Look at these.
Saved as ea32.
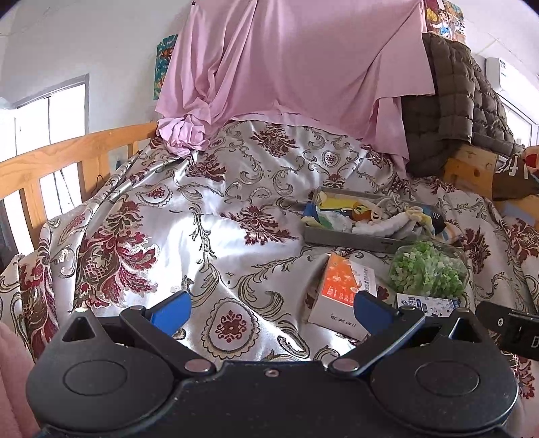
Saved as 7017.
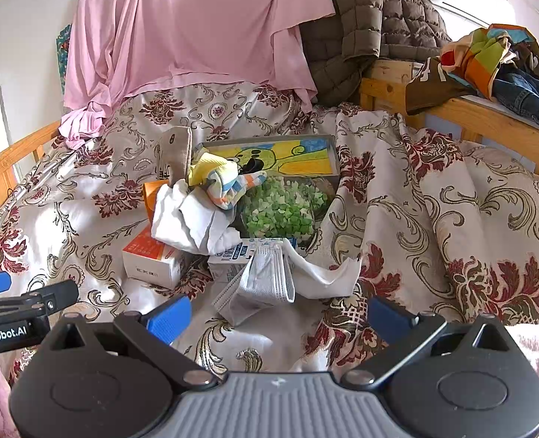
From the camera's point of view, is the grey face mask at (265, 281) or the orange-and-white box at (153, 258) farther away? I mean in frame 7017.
orange-and-white box

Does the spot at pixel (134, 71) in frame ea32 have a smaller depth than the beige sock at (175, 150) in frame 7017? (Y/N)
N

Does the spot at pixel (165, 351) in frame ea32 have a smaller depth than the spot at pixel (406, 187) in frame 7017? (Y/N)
Y

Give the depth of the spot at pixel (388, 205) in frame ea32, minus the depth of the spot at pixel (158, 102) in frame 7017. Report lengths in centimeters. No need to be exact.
-34

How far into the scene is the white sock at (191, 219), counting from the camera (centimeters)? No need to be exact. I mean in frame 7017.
34

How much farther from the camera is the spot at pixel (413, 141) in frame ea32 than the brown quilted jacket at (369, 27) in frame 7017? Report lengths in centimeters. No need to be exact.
19

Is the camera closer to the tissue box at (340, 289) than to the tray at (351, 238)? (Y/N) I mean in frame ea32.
Y

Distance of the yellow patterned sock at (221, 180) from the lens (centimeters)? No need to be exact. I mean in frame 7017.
36

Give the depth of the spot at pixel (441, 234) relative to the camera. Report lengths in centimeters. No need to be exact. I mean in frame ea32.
47

